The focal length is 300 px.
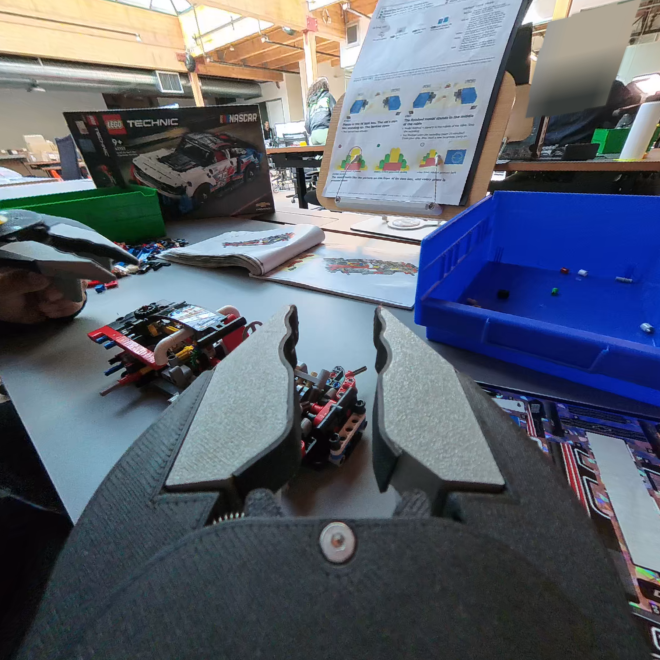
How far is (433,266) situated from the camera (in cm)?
28.2

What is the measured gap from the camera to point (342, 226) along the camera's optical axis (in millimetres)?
729

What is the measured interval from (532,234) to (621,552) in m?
0.406

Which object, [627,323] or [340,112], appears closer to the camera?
[627,323]

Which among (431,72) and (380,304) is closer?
(380,304)

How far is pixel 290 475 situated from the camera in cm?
7.7

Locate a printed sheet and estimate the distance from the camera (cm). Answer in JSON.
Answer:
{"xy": [423, 99], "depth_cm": 53.7}

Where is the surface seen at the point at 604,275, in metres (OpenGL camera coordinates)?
(0.373, 0.074, -0.397)

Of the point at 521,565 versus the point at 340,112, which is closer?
the point at 521,565

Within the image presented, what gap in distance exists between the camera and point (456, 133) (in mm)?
507

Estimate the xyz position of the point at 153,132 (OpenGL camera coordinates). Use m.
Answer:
(-0.449, 0.501, -0.779)

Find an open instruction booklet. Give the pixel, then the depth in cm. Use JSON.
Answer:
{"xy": [274, 249], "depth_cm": 50.0}

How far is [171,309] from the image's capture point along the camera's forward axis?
0.253 meters

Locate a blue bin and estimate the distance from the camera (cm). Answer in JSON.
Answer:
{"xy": [557, 291], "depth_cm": 36.5}

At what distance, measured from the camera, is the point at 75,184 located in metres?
1.446

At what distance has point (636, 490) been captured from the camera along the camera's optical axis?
164mm

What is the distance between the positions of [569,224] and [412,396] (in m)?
0.464

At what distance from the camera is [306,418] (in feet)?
0.631

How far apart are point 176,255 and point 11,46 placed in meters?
7.631
